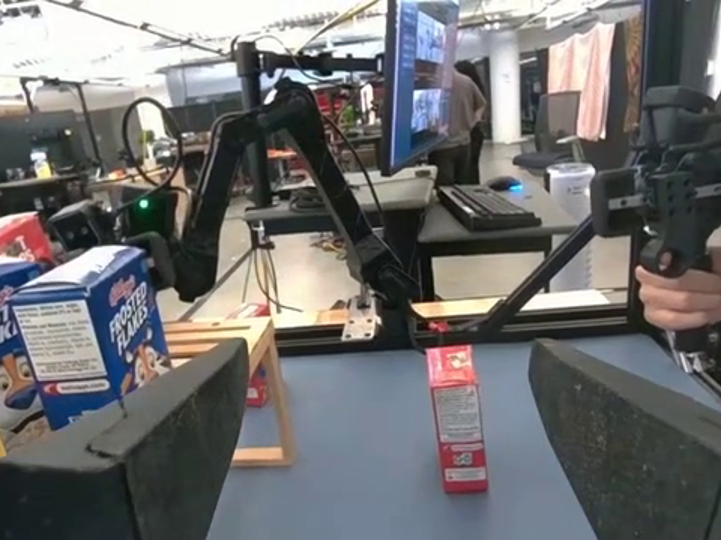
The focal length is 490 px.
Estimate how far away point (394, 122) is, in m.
0.954
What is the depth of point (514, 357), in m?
0.674
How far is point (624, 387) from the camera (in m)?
0.079
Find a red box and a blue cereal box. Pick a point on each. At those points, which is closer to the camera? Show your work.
Red box: pixel (454, 383), depth ≈ 41.5 cm
Blue cereal box: pixel (83, 309), depth ≈ 23.1 cm
Depths: 23.1 < 41.5
Closer: blue cereal box
